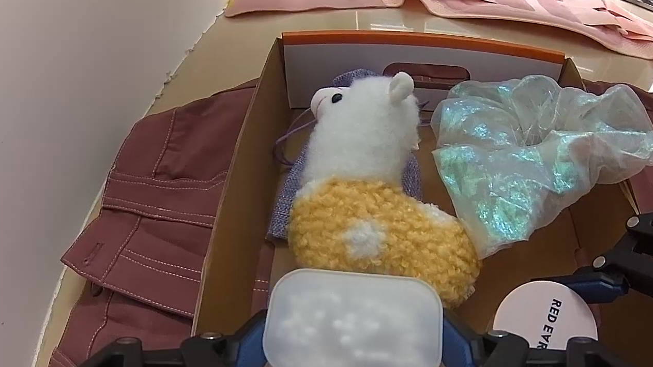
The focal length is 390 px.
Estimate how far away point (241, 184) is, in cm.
20.2
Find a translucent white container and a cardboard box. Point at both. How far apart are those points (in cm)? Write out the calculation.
Translucent white container: pixel (354, 337), depth ≈ 12.5 cm
Cardboard box: pixel (302, 62), depth ≈ 27.3 cm
Difference across the image ≈ 16.4 cm
Depth difference = 27.3 - 12.5 = 14.8 cm
Total distance = √(difference across the image² + depth difference²) = √(16.4² + 14.8²) = 22.1 cm
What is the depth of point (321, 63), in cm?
27.4
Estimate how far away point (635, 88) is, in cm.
32.1
